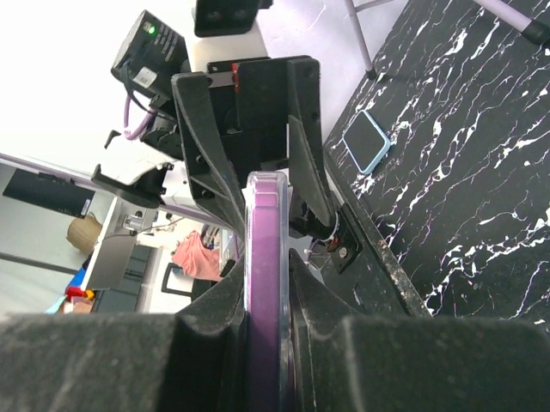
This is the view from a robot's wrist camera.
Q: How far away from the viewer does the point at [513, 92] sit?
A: 398 millimetres
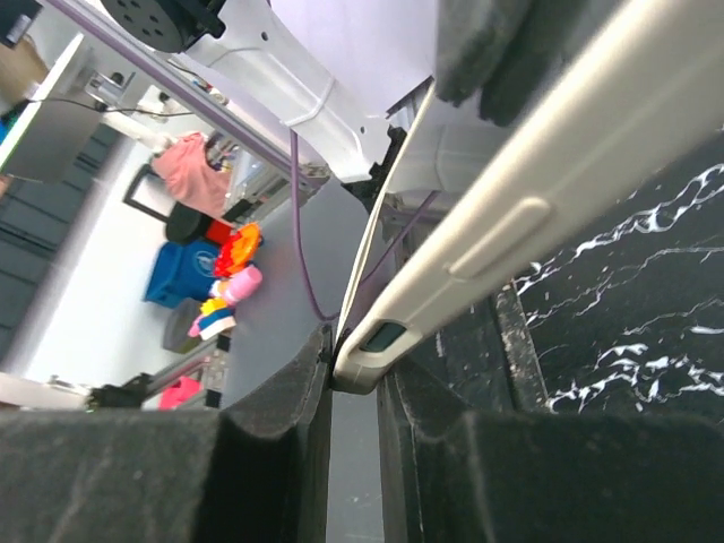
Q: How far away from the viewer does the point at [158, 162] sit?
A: 1335 millimetres
